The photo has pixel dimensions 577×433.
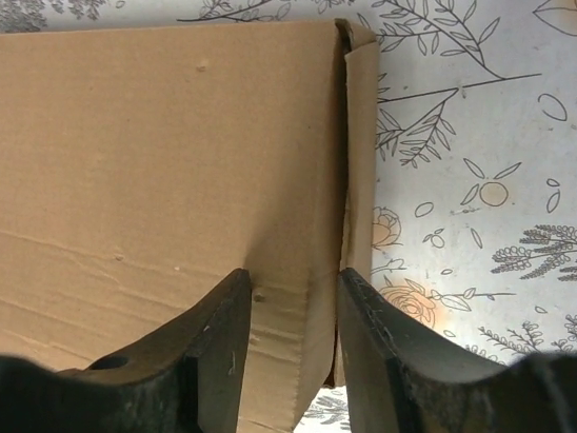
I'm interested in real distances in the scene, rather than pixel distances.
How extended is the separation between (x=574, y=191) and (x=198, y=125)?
12.8cm

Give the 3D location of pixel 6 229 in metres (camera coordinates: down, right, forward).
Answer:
(0.006, -0.129, 0.208)

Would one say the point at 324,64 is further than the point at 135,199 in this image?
No

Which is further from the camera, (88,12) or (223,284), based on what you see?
(88,12)

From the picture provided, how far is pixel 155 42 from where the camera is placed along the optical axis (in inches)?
6.56

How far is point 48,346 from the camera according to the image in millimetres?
200

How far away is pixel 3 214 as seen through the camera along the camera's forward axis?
20.9cm

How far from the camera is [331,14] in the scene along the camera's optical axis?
16.1 centimetres

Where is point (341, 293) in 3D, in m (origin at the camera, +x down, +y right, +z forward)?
(0.022, 0.015, 0.132)

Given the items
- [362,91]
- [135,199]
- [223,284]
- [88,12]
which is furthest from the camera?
[88,12]

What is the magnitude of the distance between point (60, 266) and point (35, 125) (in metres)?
0.061

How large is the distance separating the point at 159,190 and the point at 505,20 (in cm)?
12.8

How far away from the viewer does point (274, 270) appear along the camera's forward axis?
0.152 meters

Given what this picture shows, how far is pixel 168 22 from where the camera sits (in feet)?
0.637

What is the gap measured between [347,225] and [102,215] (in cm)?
9.8

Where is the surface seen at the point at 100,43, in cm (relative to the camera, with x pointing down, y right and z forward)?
(-6.7, -7.3, 17.8)

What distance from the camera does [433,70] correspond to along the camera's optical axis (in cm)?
15.3

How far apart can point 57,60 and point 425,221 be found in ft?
0.533

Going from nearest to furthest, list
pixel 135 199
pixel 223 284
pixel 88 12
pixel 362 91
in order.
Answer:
pixel 223 284 → pixel 362 91 → pixel 135 199 → pixel 88 12

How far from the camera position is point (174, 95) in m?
0.164

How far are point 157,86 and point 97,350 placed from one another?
0.357ft

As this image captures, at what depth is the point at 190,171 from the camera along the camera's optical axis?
16.3cm

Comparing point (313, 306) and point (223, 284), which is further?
point (313, 306)
